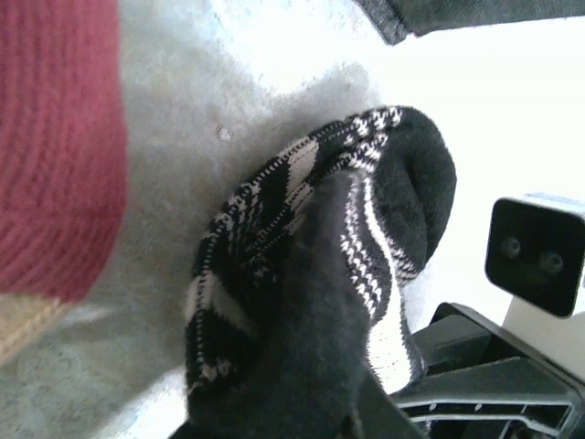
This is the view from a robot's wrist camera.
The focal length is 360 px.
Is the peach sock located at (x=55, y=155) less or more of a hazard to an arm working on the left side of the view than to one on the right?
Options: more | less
more
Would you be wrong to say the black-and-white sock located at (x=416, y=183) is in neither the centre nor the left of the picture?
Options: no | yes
no
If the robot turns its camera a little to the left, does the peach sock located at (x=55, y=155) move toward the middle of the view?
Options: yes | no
yes
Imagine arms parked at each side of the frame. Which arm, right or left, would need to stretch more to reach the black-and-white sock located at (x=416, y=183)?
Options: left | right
left
